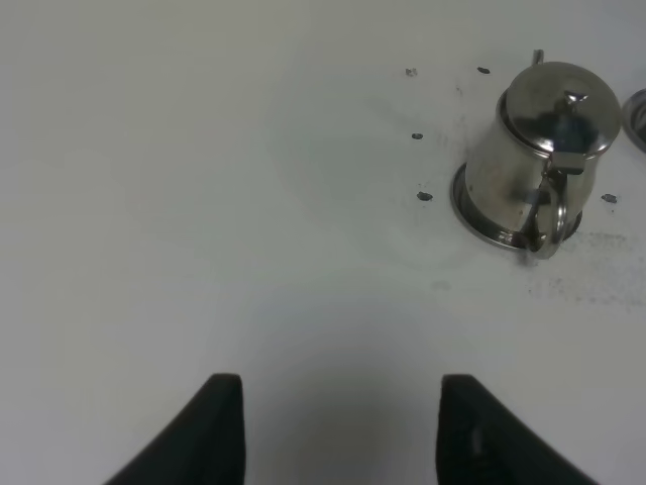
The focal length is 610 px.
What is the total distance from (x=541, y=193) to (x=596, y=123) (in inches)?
2.11

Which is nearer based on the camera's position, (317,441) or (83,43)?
(317,441)

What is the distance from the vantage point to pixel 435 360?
0.39 m

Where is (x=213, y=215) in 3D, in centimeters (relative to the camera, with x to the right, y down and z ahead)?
(-7.7, -1.6, 44.1)

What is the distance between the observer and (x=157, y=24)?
22.99 inches

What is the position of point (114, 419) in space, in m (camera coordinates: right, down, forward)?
(-0.117, 0.102, 0.350)

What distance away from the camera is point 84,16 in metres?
0.58

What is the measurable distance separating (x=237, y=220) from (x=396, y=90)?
199 millimetres

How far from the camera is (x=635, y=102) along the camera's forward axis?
54.1cm

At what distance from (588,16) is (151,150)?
45.7 cm

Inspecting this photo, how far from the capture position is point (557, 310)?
1.350 feet

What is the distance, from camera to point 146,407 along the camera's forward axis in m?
0.35

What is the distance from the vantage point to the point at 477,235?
44.4 cm

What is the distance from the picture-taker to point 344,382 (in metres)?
0.37

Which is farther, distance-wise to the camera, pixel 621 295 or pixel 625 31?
pixel 625 31

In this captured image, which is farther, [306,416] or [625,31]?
[625,31]

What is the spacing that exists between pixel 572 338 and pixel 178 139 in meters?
0.32

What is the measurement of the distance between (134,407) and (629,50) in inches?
21.52

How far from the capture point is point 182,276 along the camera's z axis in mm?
409

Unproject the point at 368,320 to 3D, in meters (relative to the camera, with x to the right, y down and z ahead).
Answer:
(0.031, 0.053, 0.399)
